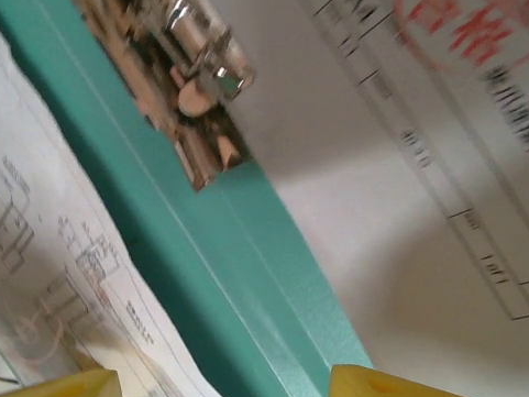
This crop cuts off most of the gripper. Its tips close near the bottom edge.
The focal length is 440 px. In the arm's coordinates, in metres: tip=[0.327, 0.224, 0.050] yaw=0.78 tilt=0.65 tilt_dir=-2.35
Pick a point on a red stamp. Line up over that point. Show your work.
Red stamp: pixel (480, 13)
Spot straight below the gripper: (303, 305)
Offset right in the image ≈ 0.027 m
Offset up in the image ≈ 0.072 m
Image right, in the arm's axes = (cos(yaw), sin(yaw)) = (cos(0.78), sin(0.78)) = (0.711, 0.703)
Image up, in the arm's axes = (-sin(yaw), cos(yaw)) = (-0.703, 0.711)
Move = offset right * image right + offset up * image up = 0.027 * (0.711, 0.703) + 0.072 * (-0.703, 0.711) = (-0.031, 0.070) m
Target = tip + move = (0.327, 0.224) + (-0.031, 0.070) = (0.296, 0.294) m
Distance to move = sqrt((-0.031)^2 + 0.070^2) = 0.077 m
Lined up to begin with (within 0.02 m)? 0.077 >= 0.02, so no
